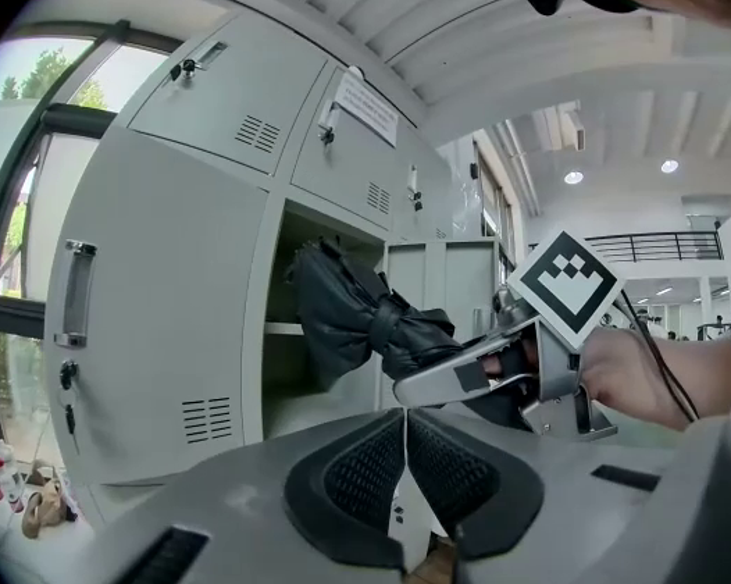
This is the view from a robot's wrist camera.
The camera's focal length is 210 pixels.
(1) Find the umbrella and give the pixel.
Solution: (356,317)
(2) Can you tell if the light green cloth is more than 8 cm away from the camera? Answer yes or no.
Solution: not visible
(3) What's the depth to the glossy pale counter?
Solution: not in view
